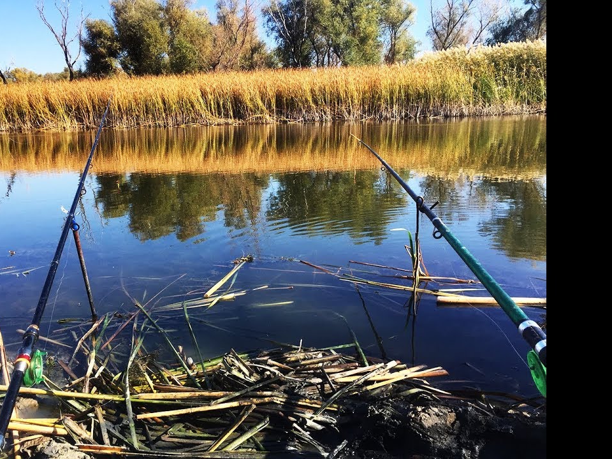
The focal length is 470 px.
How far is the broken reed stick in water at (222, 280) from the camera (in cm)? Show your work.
Edge pixels: (204, 298), (243, 261)
Actual span ≈ 41.4 cm
Span in pixels = √((243 - 204)² + (298 - 261)²) = 54 px
Distance from the camera = focal length × actual span / span in pixels = 470 × 41.4 / 54 = 360.3 cm
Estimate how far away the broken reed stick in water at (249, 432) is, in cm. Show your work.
Edge pixels: (225, 451), (269, 418)
Actual span ≈ 22.6 cm
Span in pixels = √((269 - 225)² + (451 - 418)²) = 55 px
Distance from the camera = focal length × actual span / span in pixels = 470 × 22.6 / 55 = 193.1 cm
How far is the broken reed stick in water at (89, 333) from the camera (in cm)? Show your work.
Edge pixels: (105, 315), (71, 357)
Actual span ≈ 33.2 cm
Span in pixels = √((105 - 71)² + (357 - 315)²) = 54 px
Distance from the camera = focal length × actual span / span in pixels = 470 × 33.2 / 54 = 289.0 cm
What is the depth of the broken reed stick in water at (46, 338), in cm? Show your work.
Edge pixels: (16, 330), (71, 348)
Actual span ≈ 35.7 cm
Span in pixels = √((71 - 16)² + (348 - 330)²) = 58 px
Distance from the camera = focal length × actual span / span in pixels = 470 × 35.7 / 58 = 289.3 cm
